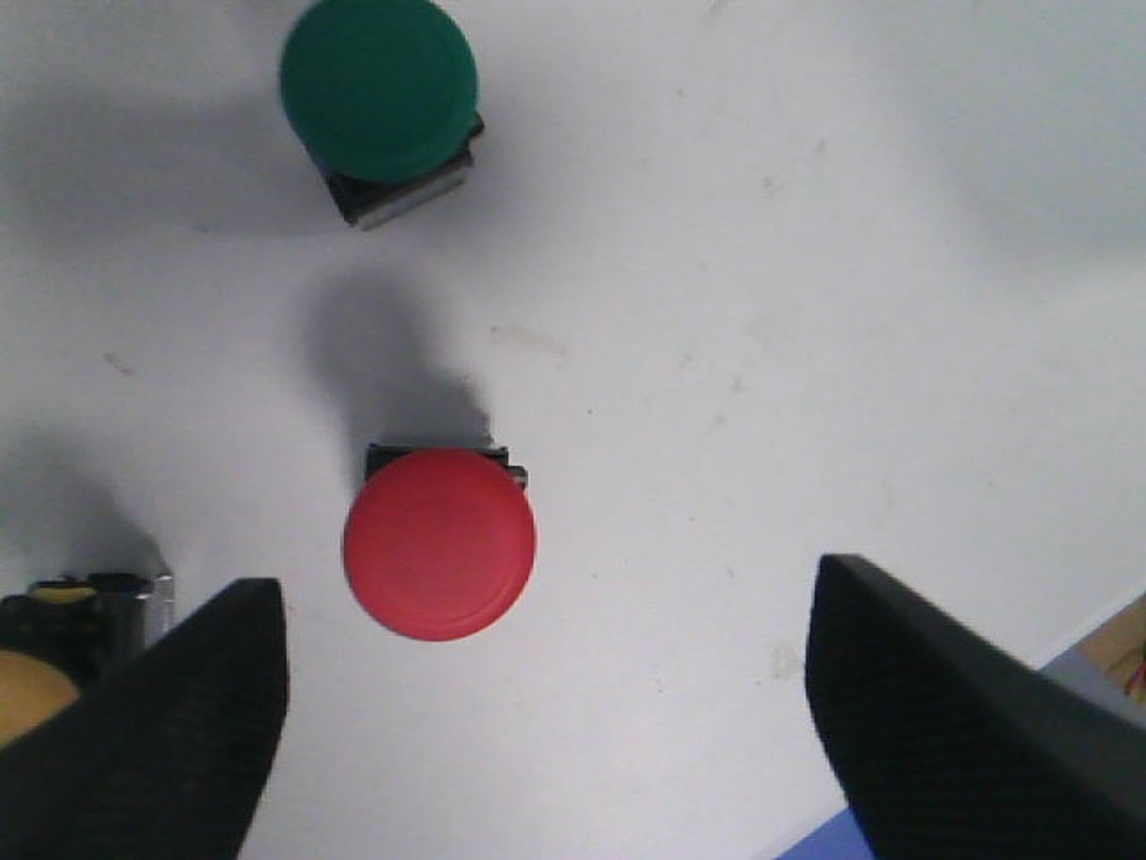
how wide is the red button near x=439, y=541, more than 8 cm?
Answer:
no
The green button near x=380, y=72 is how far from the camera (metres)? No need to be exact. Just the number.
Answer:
0.18
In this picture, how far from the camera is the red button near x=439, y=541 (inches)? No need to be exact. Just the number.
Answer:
7
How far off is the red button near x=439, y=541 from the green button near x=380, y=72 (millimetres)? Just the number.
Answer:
94
